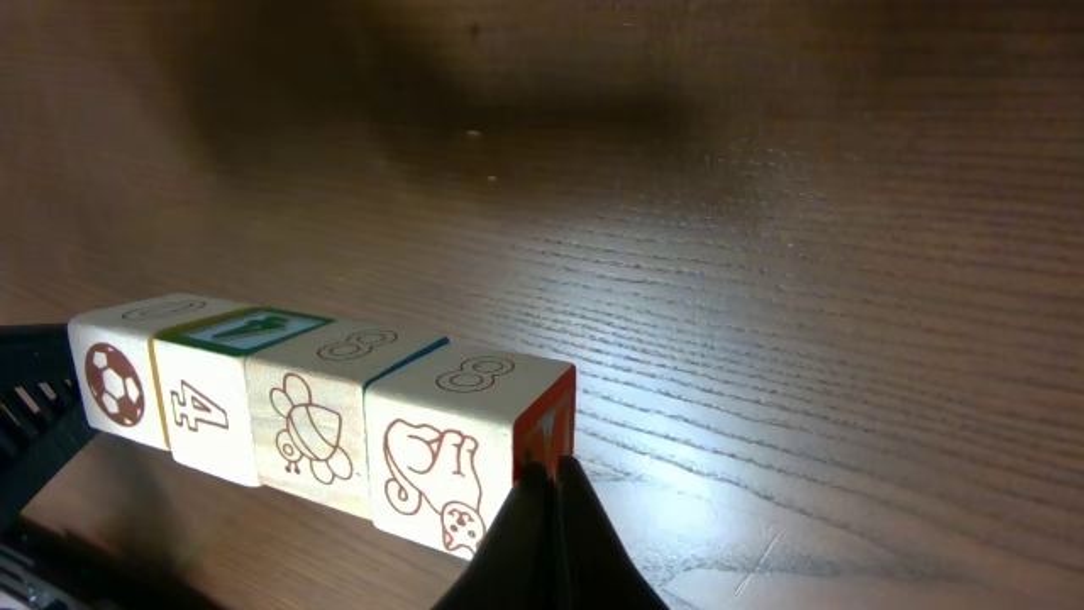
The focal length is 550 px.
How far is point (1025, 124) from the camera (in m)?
0.143
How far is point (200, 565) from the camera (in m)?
0.353
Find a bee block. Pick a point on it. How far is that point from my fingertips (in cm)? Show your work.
Where the fingertips would meet: pixel (535, 504), depth ≈ 9.5 cm
Bee block: pixel (310, 373), depth ≈ 10.9 cm
Ahead = object depth - fingertip depth = 10.9 - 9.5 = 1.4 cm
Right of the fingertips ≈ -4.5 cm
Down from the fingertips ≈ -2.1 cm
Straight-line distance = √(ahead² + right² + down²) = √(1.4² + (-4.5)² + (-2.1)²) = 5.2 cm
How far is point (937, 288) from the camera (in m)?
0.160
